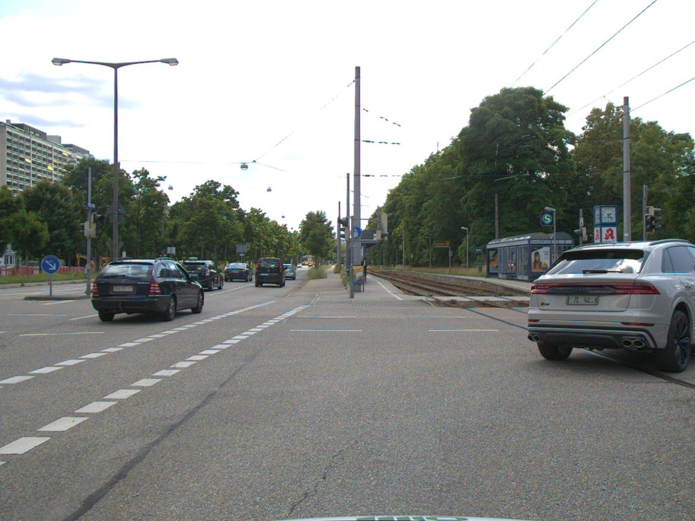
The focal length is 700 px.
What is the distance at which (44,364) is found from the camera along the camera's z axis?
32.3ft

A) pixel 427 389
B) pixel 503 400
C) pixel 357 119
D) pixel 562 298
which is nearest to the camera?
pixel 503 400

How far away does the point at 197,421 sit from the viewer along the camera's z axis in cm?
655

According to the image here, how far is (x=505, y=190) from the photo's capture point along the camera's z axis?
73392 mm

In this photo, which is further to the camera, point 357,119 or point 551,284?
point 357,119

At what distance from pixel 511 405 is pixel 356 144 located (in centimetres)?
2880

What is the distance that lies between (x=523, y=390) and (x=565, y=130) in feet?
228

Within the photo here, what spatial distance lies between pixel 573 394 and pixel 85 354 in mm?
7263

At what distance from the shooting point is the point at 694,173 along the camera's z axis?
7052cm

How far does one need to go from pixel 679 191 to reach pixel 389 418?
65.8 metres

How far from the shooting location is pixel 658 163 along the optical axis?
66.8 m

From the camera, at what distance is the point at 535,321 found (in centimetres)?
918

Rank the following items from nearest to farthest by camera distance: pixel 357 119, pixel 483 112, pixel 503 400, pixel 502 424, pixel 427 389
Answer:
pixel 502 424 → pixel 503 400 → pixel 427 389 → pixel 357 119 → pixel 483 112

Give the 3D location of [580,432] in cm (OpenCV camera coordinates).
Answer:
(199, 140, 592)

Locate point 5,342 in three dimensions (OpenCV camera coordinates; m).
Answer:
(-6.03, 1.38, 12.62)

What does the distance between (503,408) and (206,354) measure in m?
5.62

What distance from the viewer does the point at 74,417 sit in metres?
6.72

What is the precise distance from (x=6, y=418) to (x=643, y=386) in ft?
21.8

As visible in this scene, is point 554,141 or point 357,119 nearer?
point 357,119

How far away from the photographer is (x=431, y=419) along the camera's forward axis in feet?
21.7

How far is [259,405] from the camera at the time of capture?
7145mm

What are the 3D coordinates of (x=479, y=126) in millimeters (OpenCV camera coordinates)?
(14005, -13605, 74031)
